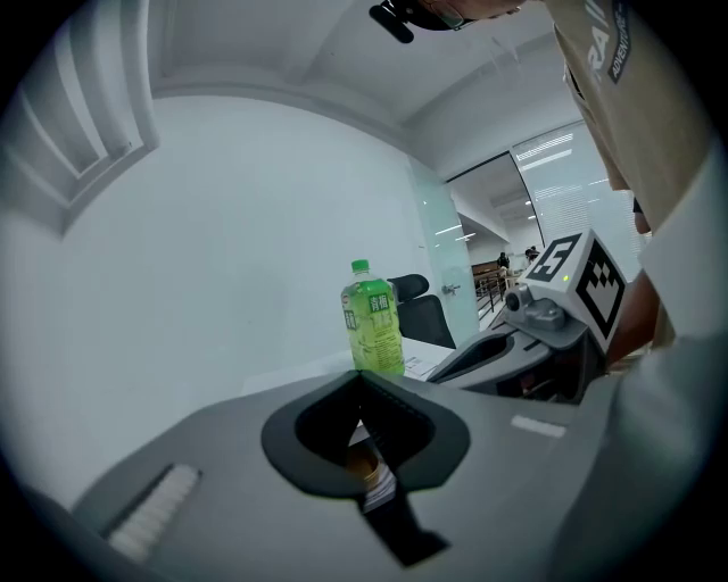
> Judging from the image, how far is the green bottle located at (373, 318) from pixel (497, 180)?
408 cm
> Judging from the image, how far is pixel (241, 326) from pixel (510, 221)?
553 cm
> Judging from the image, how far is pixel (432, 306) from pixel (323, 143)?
139 cm
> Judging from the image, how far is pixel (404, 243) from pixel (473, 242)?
407 cm
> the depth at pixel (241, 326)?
62 cm
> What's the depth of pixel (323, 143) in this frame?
99 cm
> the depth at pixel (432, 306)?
113 cm
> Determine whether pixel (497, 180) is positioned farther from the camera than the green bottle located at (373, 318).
yes
